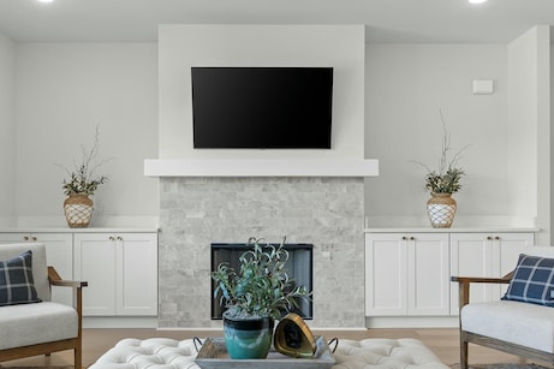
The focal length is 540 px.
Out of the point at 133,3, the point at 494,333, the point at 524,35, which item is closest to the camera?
the point at 494,333

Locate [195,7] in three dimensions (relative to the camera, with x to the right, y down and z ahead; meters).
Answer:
(-0.68, -1.46, 4.55)

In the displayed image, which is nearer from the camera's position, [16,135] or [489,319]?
[489,319]

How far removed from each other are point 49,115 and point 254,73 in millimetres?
2142

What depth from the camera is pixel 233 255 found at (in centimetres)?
493

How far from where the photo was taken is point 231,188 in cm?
487

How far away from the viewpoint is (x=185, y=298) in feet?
15.7

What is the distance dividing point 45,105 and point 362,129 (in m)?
3.13

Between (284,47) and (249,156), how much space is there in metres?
1.04

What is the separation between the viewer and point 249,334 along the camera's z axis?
2180mm

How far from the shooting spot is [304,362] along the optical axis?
6.98 feet

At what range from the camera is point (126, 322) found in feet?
15.9

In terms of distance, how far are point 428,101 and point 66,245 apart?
3.73m

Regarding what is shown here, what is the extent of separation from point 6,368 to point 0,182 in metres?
2.09

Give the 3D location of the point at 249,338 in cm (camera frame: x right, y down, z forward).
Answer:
(-11, 63, 218)

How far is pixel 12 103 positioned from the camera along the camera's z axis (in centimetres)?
530

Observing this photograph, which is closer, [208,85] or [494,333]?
[494,333]

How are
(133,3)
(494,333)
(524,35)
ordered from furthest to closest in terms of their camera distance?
1. (524,35)
2. (133,3)
3. (494,333)

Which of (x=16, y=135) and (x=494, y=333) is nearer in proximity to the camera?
(x=494, y=333)

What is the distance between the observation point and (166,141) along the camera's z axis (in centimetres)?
492

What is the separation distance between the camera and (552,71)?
5593 millimetres

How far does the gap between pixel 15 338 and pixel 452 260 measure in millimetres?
3576

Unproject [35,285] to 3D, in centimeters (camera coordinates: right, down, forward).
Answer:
(-169, 71, 373)
